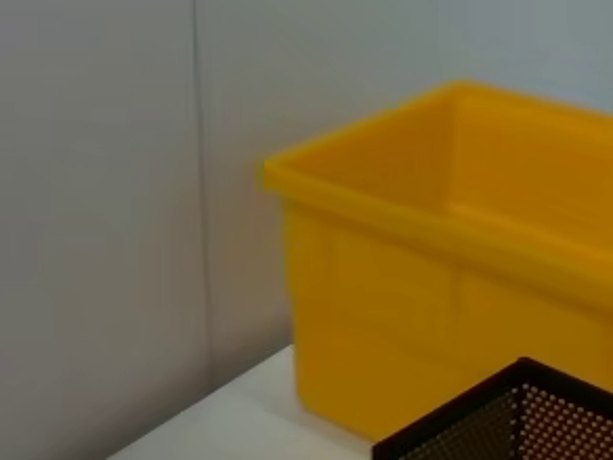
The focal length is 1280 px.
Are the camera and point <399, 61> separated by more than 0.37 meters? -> Yes.
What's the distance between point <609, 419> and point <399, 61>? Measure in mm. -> 310 millimeters.
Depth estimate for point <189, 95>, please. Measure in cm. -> 54.2 centimeters.
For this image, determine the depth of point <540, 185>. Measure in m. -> 0.580 meters.
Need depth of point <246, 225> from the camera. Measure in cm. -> 59.3 centimeters.
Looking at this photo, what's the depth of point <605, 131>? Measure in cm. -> 55.4 centimeters.
